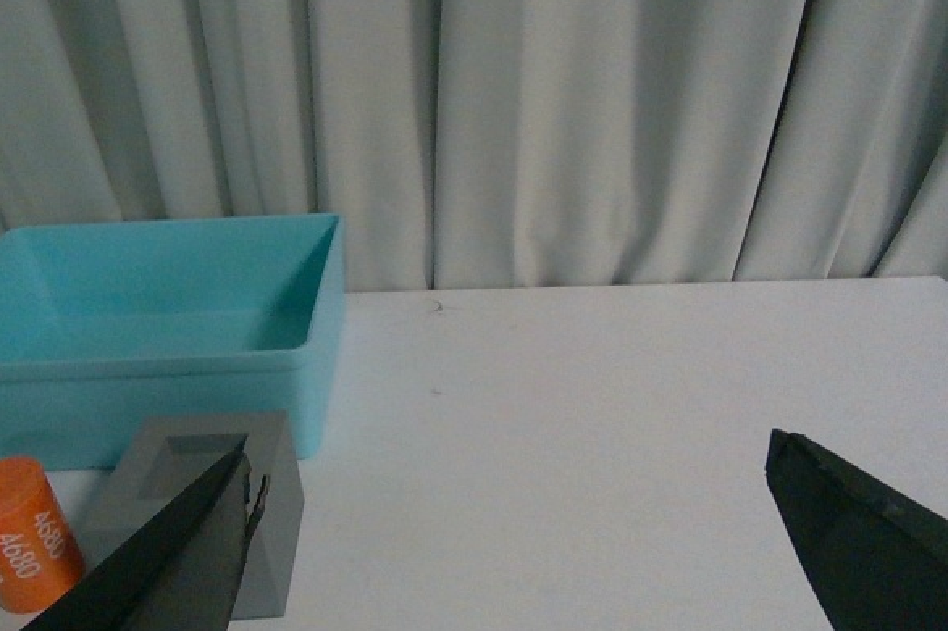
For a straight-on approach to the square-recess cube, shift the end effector 9.5 centimeters to the left and 20.1 centimeters down.
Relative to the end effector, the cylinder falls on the left.
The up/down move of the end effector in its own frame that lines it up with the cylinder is 20.3 centimeters down.
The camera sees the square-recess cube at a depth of 33.5 centimeters.
